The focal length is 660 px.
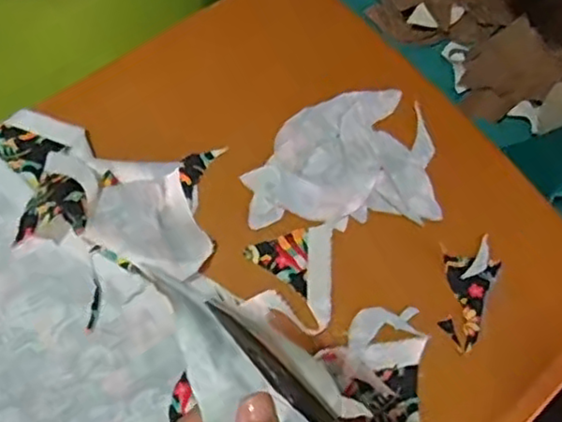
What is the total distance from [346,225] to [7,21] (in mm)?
603

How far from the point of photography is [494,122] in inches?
29.34

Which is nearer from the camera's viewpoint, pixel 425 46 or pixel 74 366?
pixel 74 366

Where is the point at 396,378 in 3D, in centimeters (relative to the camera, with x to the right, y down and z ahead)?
(9.3, 13.5, 53.7)

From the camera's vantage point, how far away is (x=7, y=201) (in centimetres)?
56.8

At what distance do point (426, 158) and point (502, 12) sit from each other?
0.260 m

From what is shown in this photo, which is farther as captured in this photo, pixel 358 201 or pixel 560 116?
pixel 560 116

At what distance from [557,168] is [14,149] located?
53.9 centimetres

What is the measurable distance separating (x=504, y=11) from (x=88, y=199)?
0.516 meters

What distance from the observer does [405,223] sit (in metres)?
0.588

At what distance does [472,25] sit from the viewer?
76.5 centimetres

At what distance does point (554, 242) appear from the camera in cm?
58.2

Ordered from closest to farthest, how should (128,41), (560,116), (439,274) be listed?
(439,274)
(560,116)
(128,41)

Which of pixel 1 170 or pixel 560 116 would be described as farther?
pixel 560 116

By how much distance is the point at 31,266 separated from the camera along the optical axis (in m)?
0.550

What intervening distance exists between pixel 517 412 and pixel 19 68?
2.598 ft

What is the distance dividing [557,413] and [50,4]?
1.072 metres

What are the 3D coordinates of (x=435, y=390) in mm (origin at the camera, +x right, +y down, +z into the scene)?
(124, 144, 535)

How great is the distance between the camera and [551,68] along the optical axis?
0.735 m

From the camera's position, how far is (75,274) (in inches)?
21.67

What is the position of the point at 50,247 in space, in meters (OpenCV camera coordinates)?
(-0.196, 0.031, 0.558)

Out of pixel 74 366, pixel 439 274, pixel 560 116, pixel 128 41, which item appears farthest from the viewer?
pixel 128 41

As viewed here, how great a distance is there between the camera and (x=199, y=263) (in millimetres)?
548
